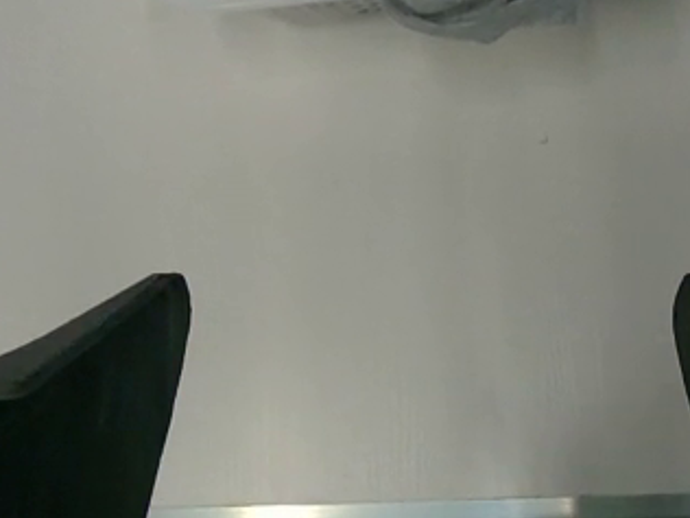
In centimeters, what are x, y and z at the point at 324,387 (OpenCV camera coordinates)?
(-1.0, 6.9, 47.6)

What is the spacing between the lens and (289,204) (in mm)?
500

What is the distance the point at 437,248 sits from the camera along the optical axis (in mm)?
470

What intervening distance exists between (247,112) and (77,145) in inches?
4.45

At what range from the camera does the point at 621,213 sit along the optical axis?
0.444 m

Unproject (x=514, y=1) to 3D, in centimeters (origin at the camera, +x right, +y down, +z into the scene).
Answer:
(7.4, -11.3, 36.4)

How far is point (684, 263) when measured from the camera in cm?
43.1

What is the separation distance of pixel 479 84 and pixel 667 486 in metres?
0.235

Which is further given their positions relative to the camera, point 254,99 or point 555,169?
point 254,99

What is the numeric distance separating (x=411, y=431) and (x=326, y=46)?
0.228 m

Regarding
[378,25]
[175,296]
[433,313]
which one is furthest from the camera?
[378,25]

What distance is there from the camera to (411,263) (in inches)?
18.64

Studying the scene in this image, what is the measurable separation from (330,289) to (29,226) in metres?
0.200

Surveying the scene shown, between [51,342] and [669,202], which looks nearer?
[51,342]

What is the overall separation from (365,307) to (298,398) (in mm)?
62

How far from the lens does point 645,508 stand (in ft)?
1.376

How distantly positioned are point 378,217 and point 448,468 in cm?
14.0

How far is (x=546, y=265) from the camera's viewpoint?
17.78 inches

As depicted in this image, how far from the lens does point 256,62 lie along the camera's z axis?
0.522m

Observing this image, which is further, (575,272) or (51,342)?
(575,272)

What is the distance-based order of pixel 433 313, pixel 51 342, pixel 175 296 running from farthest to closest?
pixel 433 313
pixel 175 296
pixel 51 342

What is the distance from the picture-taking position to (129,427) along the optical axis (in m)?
0.127

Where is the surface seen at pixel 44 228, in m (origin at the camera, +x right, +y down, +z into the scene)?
(-0.182, -0.020, 0.545)
